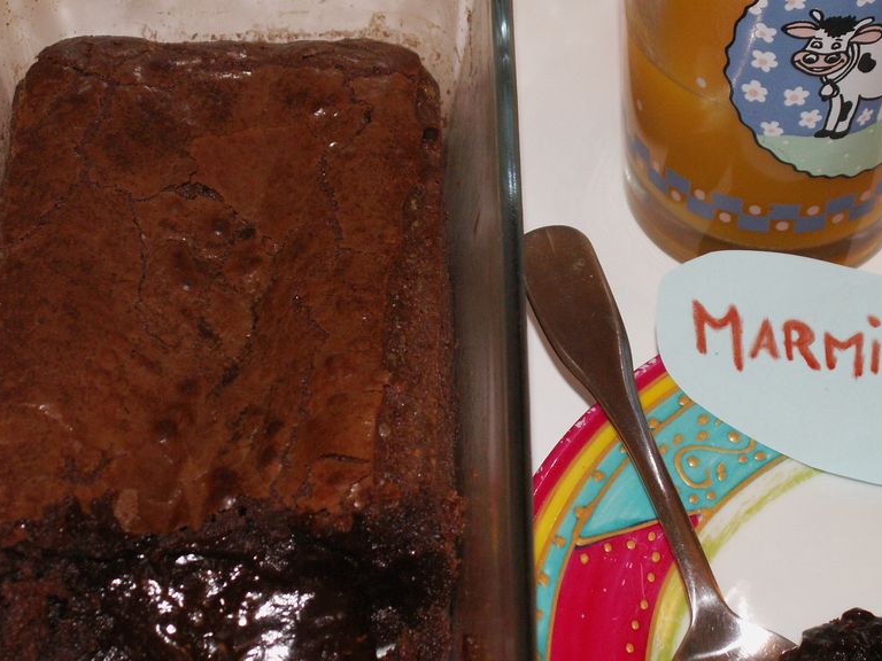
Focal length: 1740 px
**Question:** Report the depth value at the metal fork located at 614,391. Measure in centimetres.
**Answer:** 41.9 cm

